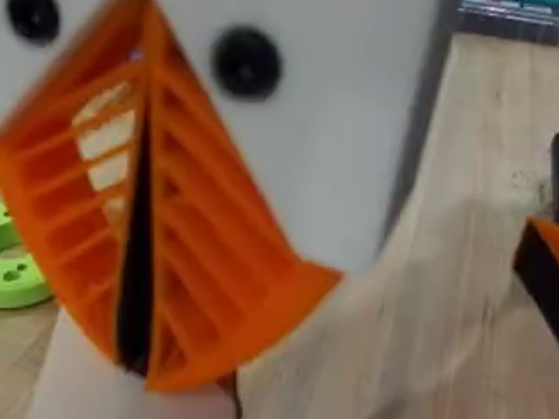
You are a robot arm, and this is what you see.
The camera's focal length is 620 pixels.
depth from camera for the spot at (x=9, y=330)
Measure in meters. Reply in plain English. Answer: The z-distance from the camera to the spot at (x=9, y=330) is 0.355 meters.
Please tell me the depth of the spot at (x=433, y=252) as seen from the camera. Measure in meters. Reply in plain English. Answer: The spot at (x=433, y=252) has a depth from the camera of 0.444 meters.
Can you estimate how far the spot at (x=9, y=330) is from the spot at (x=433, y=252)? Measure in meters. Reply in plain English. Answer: The real-world distance between the spot at (x=433, y=252) and the spot at (x=9, y=330) is approximately 0.283 meters.
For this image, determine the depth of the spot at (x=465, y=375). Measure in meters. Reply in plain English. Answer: Along the camera's viewing axis, the spot at (x=465, y=375) is 0.360 meters out.
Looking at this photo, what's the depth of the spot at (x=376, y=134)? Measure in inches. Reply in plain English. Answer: The spot at (x=376, y=134) appears at a camera distance of 3.9 inches.
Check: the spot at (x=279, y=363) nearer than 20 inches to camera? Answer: yes
